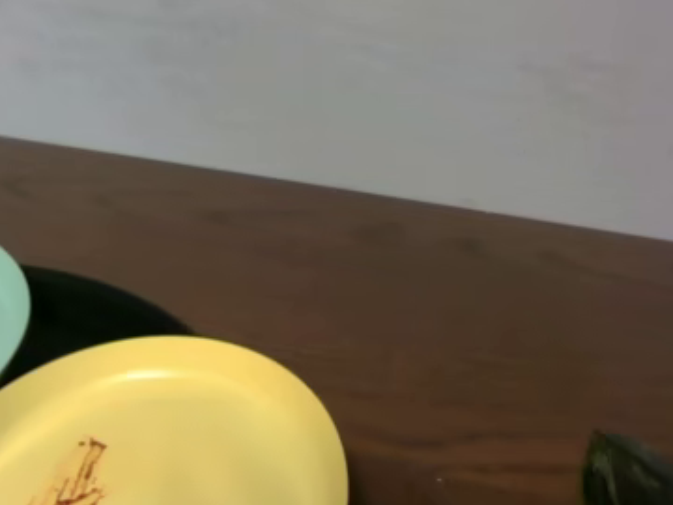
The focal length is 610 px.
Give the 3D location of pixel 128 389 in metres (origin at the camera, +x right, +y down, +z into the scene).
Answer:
(-0.106, 0.070, 0.298)

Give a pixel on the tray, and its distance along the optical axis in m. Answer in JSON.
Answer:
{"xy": [81, 307], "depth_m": 0.365}

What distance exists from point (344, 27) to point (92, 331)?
34.9 cm

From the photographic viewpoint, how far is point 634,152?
589 mm

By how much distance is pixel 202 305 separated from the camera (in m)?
0.410

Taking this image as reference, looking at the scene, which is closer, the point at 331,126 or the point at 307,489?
the point at 307,489

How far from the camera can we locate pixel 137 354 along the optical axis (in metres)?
0.306

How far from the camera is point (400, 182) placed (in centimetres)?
61.4

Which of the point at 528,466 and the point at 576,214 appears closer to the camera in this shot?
the point at 528,466

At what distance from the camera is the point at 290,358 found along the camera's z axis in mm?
379

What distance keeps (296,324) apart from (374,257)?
123 mm

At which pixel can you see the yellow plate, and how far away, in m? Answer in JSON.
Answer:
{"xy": [167, 470], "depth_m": 0.268}

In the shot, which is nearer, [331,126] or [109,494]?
[109,494]

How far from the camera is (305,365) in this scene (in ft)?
1.233

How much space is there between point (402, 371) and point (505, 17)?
0.331 m

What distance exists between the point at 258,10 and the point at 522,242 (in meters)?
0.318

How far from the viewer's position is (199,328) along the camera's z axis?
389 millimetres

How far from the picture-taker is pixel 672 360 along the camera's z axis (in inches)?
17.69

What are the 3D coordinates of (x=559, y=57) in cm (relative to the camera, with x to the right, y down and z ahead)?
(19.2, -17.0, 55.2)
